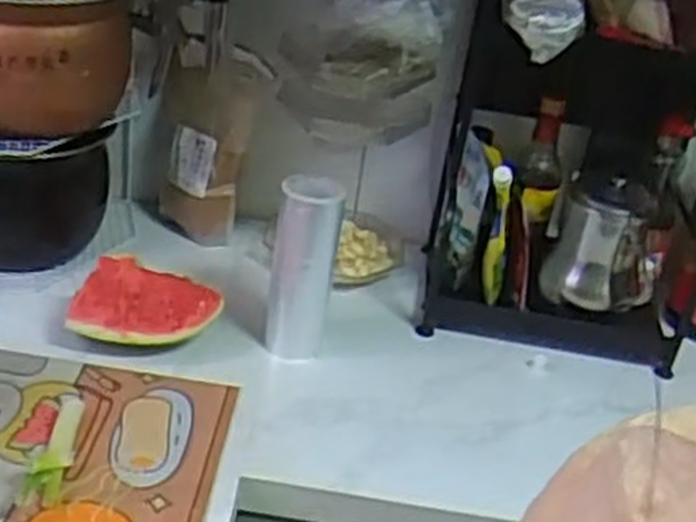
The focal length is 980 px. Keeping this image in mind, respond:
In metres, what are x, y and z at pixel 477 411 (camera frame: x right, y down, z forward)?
(0.138, 0.161, 1.057)

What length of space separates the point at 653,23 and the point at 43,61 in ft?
2.15

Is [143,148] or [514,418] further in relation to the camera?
[143,148]

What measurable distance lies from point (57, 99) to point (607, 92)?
680mm

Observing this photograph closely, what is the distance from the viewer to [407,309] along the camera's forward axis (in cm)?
127.7

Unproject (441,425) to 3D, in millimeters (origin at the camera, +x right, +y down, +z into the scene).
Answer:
(96, 170, 1024)

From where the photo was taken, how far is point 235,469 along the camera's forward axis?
94.1cm

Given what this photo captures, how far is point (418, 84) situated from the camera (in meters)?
1.16

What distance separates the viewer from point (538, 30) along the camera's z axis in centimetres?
109.3

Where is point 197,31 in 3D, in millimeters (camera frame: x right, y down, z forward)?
(-188, -287, 1224)

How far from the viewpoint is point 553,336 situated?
1.20 meters

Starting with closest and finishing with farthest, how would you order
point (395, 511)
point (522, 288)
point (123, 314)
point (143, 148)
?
point (395, 511)
point (123, 314)
point (522, 288)
point (143, 148)

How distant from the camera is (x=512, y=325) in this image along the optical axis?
120.1cm

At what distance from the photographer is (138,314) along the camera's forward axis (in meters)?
1.06

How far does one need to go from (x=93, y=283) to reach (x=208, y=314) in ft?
0.42

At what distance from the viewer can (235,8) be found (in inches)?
46.43

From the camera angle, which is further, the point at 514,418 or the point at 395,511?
the point at 514,418

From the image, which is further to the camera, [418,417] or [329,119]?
[329,119]

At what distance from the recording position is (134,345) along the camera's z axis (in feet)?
3.48

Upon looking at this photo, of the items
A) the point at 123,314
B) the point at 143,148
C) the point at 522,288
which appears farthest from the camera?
the point at 143,148

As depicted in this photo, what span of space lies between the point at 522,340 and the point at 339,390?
264mm

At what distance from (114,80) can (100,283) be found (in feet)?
0.77

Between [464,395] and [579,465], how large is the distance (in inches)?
29.92
